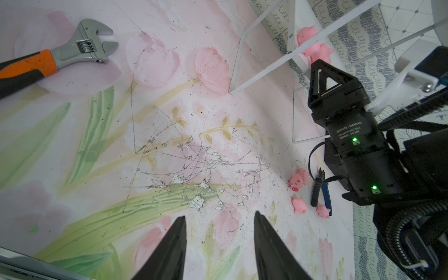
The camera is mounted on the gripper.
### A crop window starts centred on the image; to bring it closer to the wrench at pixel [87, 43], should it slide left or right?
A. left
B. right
A. left

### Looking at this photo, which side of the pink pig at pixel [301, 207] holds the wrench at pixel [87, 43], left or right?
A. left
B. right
A. left

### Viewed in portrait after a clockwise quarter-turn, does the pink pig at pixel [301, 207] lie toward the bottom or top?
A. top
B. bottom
B. bottom

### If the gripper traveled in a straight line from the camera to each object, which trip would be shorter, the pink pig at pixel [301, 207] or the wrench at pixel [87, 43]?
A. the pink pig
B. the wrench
B. the wrench

